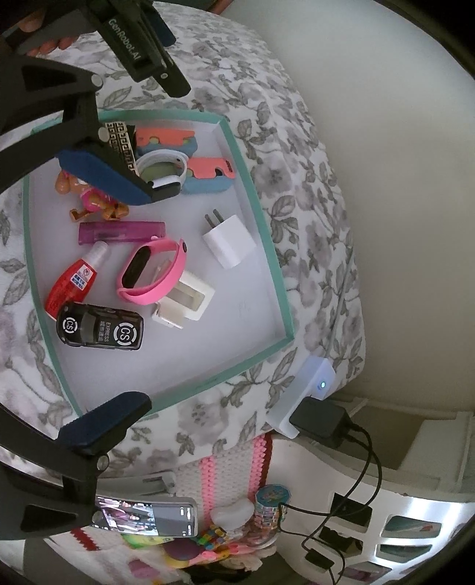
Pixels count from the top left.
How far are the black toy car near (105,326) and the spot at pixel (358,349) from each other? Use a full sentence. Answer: As the crow flies, the black toy car near (105,326) to the spot at pixel (358,349) is 42.7 centimeters.
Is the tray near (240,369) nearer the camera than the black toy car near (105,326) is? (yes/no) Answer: No.
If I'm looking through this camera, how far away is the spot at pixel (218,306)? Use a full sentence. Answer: Measured from the camera, the spot at pixel (218,306) is 22.9 centimeters away.
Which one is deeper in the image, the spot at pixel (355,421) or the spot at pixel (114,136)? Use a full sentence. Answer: Between the spot at pixel (355,421) and the spot at pixel (114,136), the one that lies farther from the camera is the spot at pixel (355,421).
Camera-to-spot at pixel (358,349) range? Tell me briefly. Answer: The depth of the spot at pixel (358,349) is 36.7 centimeters.
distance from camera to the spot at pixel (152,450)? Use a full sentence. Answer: Along the camera's viewing axis, the spot at pixel (152,450) is 18.6 centimeters out.
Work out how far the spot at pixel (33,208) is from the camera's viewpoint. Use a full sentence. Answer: The estimated depth of the spot at pixel (33,208) from the camera is 14.5 centimeters.
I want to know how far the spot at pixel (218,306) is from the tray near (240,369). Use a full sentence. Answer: The tray near (240,369) lies at a distance from the spot at pixel (218,306) of about 6.7 centimeters.
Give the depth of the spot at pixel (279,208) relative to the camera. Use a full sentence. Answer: Measured from the camera, the spot at pixel (279,208) is 28.1 centimeters away.
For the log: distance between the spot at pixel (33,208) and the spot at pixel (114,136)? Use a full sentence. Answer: The estimated distance from the spot at pixel (114,136) to the spot at pixel (33,208) is 9.9 centimeters.
